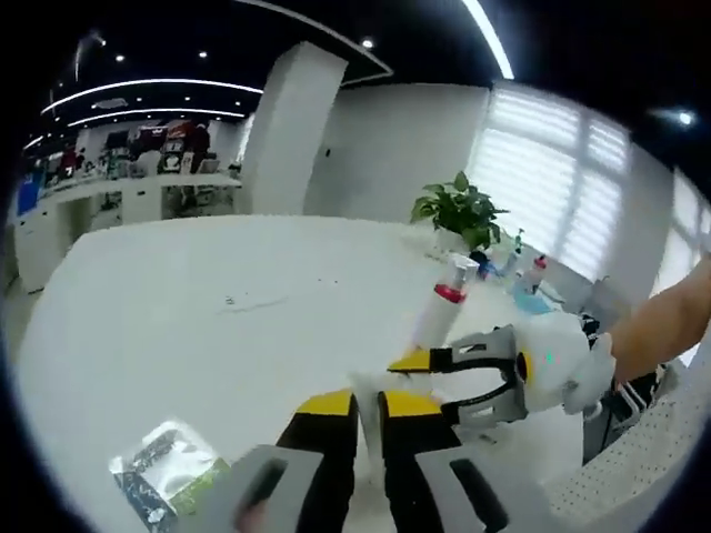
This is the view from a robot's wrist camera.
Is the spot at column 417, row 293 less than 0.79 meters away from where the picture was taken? yes
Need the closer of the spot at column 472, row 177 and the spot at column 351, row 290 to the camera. the spot at column 351, row 290
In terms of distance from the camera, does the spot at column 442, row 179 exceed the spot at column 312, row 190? no
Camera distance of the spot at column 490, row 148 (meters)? 1.87 meters
